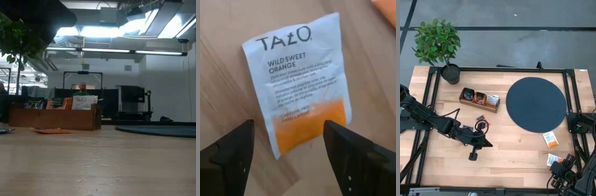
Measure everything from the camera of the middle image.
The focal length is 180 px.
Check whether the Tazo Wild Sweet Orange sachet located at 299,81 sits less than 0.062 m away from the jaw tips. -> Yes
